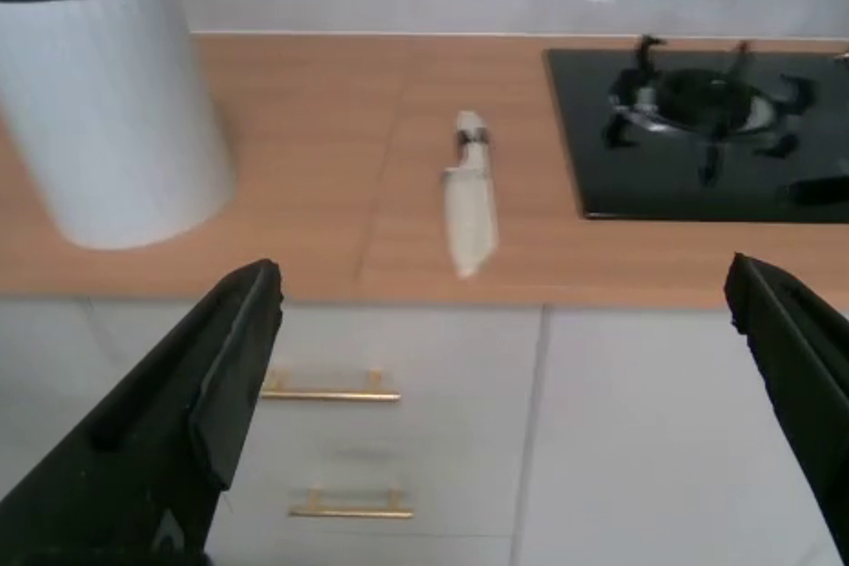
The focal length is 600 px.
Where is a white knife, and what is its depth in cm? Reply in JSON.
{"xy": [472, 222], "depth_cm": 53.8}
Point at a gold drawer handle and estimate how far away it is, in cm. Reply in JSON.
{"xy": [314, 508], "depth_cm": 75.7}
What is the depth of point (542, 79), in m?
0.823
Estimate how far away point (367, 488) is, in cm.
75.2
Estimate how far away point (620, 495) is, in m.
0.784
